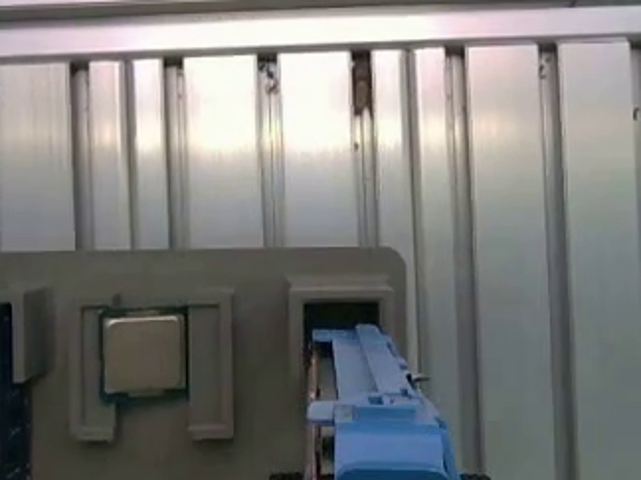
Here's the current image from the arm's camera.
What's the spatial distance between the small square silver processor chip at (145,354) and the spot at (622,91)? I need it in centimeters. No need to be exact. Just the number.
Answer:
23
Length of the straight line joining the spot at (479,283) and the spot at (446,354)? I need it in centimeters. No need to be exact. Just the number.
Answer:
3
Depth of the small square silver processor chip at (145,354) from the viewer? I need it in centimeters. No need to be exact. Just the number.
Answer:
32
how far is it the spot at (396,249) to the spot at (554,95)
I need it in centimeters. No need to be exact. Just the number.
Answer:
10
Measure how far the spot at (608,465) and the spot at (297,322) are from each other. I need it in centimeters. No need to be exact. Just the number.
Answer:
15
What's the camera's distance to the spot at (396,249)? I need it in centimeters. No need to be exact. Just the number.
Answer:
33
